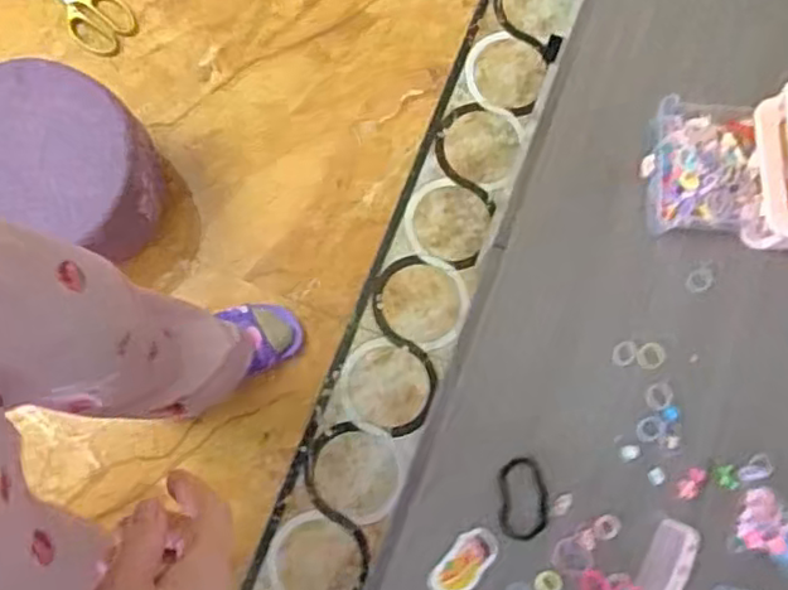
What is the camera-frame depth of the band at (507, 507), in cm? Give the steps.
Edges: (522, 456), (524, 541)
Real size across the view ≈ 7.6 cm
Apparent size = √((524 - 522)² + (541 - 456)²) = 85 px
Focal length ≈ 790 px
Depth = focal length · real size / apparent size = 790 · 7.6 / 85 = 70.6 cm
